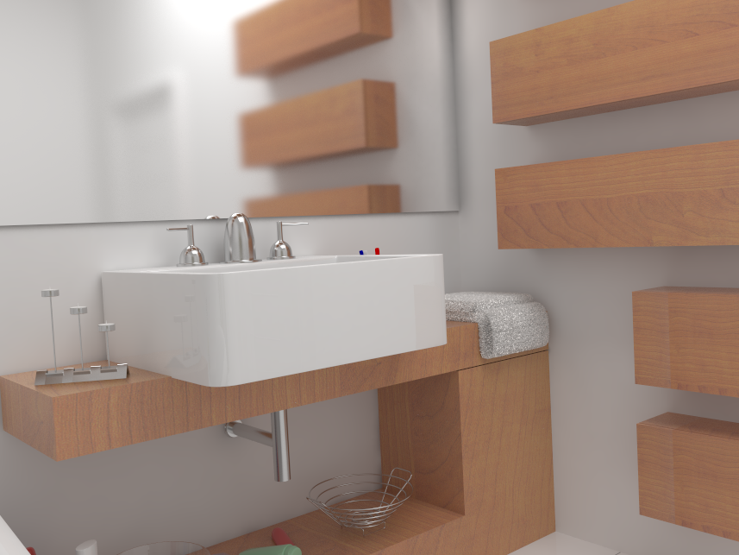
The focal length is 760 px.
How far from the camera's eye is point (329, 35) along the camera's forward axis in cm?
228

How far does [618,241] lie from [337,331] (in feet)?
2.80

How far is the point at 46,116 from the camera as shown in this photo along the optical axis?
1752 millimetres

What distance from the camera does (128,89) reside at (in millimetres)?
1878

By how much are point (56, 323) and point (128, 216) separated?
0.31 m

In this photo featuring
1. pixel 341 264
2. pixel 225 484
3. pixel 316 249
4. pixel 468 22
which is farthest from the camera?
pixel 468 22

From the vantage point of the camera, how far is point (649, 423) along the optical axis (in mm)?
2031

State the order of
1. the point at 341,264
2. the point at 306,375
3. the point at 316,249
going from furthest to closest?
the point at 316,249 → the point at 306,375 → the point at 341,264

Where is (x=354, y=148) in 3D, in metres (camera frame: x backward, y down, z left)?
(-2.35, -0.40, 0.05)

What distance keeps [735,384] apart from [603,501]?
0.67 metres

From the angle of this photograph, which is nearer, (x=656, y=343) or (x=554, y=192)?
(x=656, y=343)

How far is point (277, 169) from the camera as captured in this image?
7.11 ft

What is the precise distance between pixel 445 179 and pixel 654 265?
780 millimetres

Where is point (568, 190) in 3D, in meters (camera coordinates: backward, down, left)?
(-2.13, -0.24, -0.55)

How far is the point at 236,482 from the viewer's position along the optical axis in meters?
2.11

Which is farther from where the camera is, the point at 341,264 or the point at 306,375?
the point at 306,375

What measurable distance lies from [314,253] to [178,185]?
1.55 feet

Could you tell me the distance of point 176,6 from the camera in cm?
196

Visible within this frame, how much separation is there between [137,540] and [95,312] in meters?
0.59

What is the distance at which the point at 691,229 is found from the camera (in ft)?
6.16

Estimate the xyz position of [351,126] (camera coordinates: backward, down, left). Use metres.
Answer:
(-2.34, -0.46, 0.06)

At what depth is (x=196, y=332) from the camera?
149cm

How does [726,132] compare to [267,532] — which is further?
[267,532]
